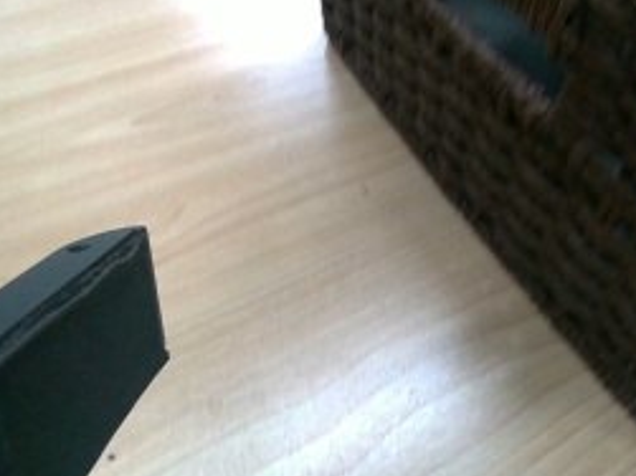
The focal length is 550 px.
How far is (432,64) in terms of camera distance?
20.9cm

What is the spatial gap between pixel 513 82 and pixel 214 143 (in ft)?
0.471

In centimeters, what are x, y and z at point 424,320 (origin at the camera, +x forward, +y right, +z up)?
(20.2, 4.0, -3.1)

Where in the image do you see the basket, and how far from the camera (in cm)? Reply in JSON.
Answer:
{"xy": [566, 188], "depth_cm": 16.5}

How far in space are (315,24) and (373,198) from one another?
0.129 meters

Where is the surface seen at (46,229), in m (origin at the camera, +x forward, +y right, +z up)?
(0.244, -0.110, 0.003)

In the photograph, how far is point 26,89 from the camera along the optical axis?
0.972ft

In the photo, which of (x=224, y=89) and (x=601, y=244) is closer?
(x=601, y=244)

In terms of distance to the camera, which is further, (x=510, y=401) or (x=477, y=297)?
(x=477, y=297)

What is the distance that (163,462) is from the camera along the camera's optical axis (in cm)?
18.4

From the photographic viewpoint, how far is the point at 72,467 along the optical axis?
73 mm

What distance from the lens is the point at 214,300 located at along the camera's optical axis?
216 millimetres

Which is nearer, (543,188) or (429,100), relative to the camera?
(543,188)

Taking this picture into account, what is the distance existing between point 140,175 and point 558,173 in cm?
17.8

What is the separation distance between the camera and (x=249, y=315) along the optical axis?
0.691 feet

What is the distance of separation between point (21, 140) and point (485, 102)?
0.699 ft

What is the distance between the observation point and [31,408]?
67 millimetres

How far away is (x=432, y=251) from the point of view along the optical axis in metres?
0.218
